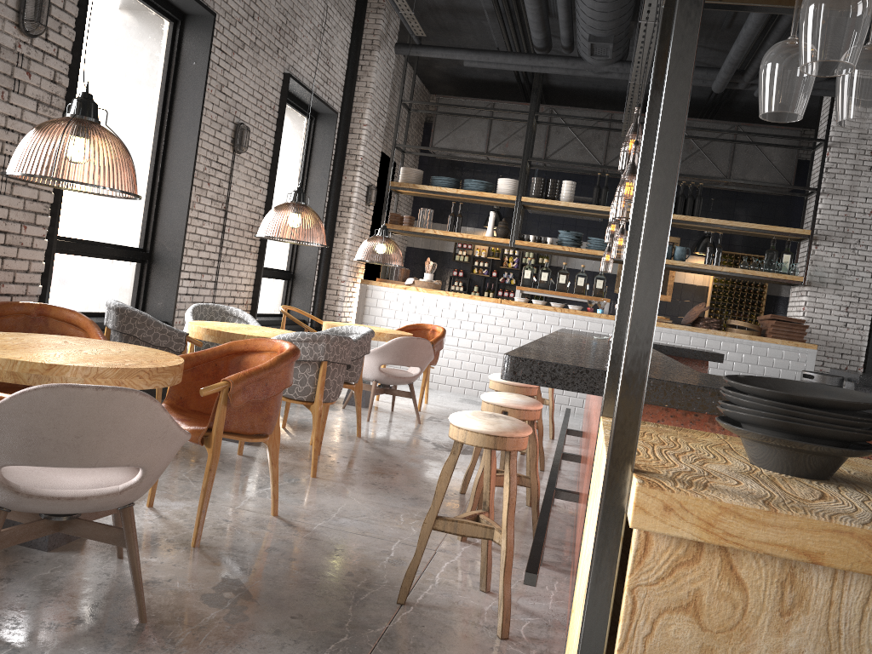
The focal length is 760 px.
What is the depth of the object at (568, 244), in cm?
1050.3
